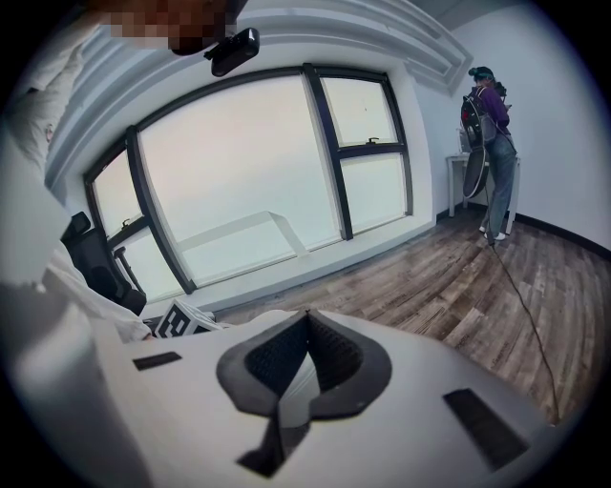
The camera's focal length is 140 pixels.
How long would a straight line from pixel <374, 179> to pixel <377, 193> be?
a. 0.23 m b. 0.10 m c. 0.16 m
c
Pick the nearer of pixel <249, 187> and pixel <365, 195>.
a. pixel <249, 187> b. pixel <365, 195>
a
Which is farther out, pixel <206, 132> or pixel <374, 179>?
a. pixel <206, 132> b. pixel <374, 179>
b
So how far away from us is pixel <195, 198> in this picture?
a. 0.65 m b. 1.02 m c. 1.58 m d. 0.42 m
b
Distance from pixel <195, 198> to pixel <249, 187>?
a. 0.89 m b. 0.49 m
b
Is pixel <347, 231> less than 1.9 m from the camera?
a. Yes b. No
a
Camera distance of pixel <377, 193>?
a. 2.46 m b. 1.40 m c. 4.32 m
b
